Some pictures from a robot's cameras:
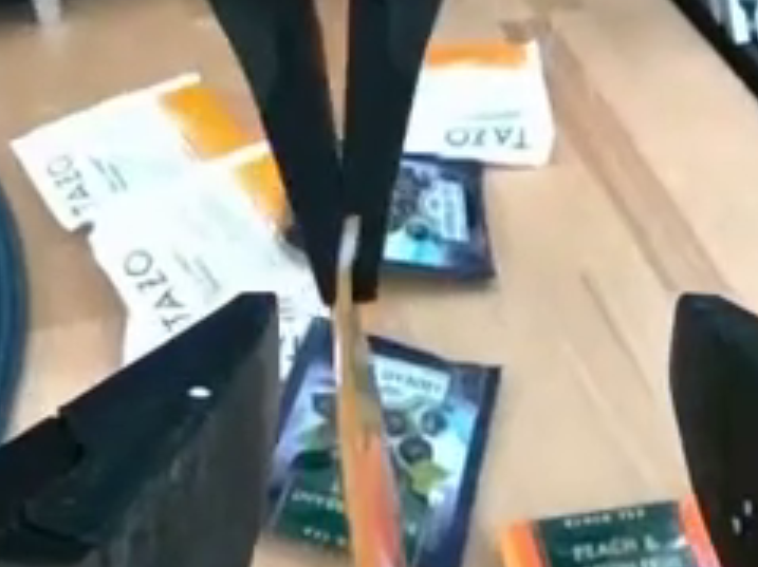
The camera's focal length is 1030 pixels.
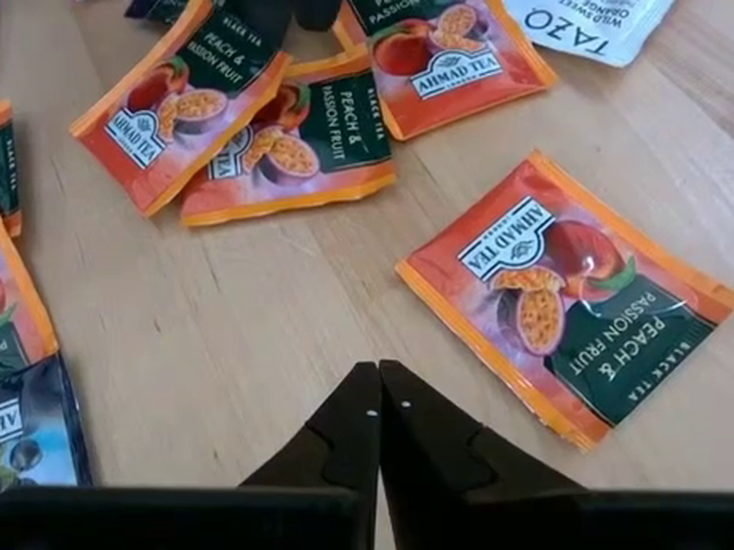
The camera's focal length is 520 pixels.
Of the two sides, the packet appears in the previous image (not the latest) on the left.
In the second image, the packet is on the right.
